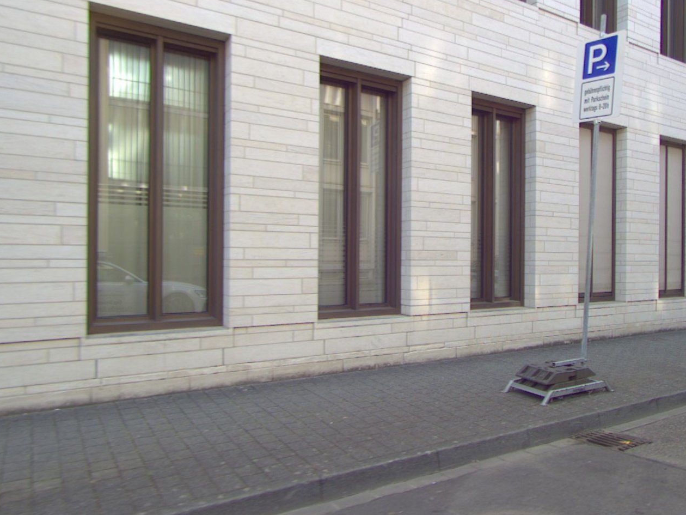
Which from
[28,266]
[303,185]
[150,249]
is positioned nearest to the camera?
[28,266]

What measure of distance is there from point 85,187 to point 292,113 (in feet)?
7.38

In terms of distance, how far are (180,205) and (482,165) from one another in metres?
4.45

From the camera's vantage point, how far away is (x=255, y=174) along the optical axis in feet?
19.5

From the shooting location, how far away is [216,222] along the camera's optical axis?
5950mm

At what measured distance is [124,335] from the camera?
532cm

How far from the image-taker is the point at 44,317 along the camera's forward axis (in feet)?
16.4

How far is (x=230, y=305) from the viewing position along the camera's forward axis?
584 cm

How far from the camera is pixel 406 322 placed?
700cm

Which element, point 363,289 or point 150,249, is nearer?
point 150,249

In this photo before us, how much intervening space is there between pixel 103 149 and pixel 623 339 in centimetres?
796

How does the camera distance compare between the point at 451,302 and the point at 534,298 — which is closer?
the point at 451,302

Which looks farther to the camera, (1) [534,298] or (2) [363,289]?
(1) [534,298]

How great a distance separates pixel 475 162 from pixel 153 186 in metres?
4.90

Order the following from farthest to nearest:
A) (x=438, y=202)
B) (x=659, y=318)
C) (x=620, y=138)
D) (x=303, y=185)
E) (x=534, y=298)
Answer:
(x=659, y=318) > (x=620, y=138) > (x=534, y=298) > (x=438, y=202) > (x=303, y=185)

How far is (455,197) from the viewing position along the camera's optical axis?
7336mm

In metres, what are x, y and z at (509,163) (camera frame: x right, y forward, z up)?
(2.68, 8.44, 1.45)

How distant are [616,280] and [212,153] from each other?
7.42 m

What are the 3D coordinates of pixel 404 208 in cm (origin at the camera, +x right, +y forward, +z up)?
(82, 702, 61)

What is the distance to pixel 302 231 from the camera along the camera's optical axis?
20.4 feet

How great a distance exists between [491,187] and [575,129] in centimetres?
200

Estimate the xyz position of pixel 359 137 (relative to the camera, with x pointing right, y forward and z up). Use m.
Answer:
(0.22, 7.26, 1.57)

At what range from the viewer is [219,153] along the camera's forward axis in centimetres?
589
